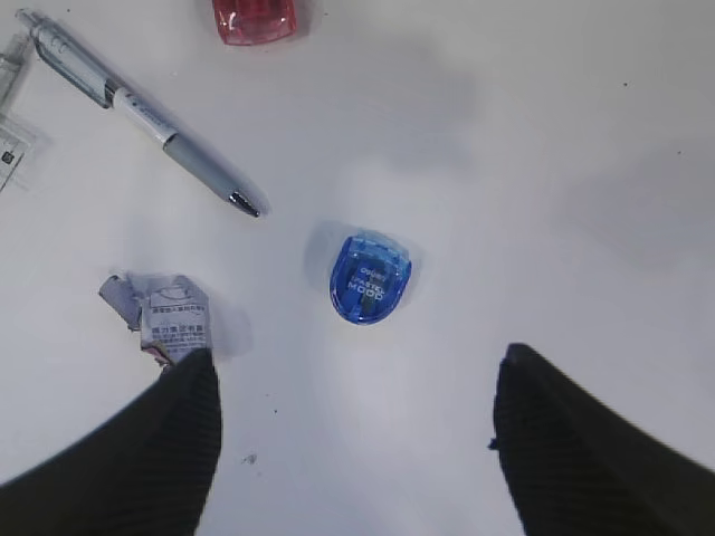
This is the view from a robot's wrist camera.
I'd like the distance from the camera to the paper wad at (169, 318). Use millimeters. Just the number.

264

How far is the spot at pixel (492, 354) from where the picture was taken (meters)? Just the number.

0.288

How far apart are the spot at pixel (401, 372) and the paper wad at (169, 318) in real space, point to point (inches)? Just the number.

4.7

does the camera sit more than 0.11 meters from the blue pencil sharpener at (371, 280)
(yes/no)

yes

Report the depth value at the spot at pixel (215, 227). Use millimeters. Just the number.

281

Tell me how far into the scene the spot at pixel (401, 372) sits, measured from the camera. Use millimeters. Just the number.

288

